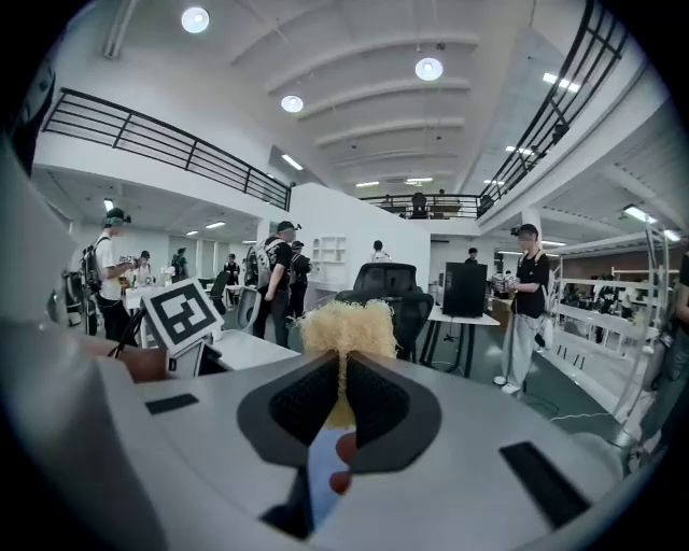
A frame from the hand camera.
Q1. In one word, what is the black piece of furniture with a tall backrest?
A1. Chair

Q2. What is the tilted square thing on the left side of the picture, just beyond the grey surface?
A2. A black-and-white printed marker

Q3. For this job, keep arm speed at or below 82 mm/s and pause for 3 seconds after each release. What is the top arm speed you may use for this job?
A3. 82 mm/s

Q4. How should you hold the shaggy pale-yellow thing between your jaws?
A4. Gently, without tearing its fibres

Q5. Does the surface at column 402, row 149 appear closer to the camera than the frayed sponge located at column 347, row 328 in this picture?
A5. no

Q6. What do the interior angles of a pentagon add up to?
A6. 540 degrees

